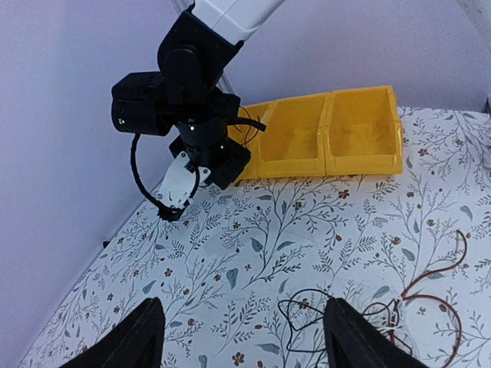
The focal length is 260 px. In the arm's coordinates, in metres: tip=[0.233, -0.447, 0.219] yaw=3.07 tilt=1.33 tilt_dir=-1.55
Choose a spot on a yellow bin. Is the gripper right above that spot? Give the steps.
Yellow bin: pixel (338, 132)
Spot straight below the gripper: below the image
Error right in the image ~ 0.113 m
Error up in the image ~ 0.355 m
Image right, in the arm's axes = (cos(yaw), sin(yaw)) = (cos(3.07), sin(3.07)) = (-0.997, 0.072)
Image up, in the arm's axes = (-sin(yaw), cos(yaw)) = (-0.072, -0.997)
Move = error right * image right + error up * image up = 0.113 * (-0.997, 0.072) + 0.355 * (-0.072, -0.997) = (-0.138, -0.346) m
Goal = tip + move = (0.233, -0.447) + (-0.138, -0.346) = (0.095, -0.793) m
Length of the move = sqrt((-0.138)**2 + (-0.346)**2) = 0.373 m
Lined up (within 0.02 m)? 0.373 >= 0.02, so no
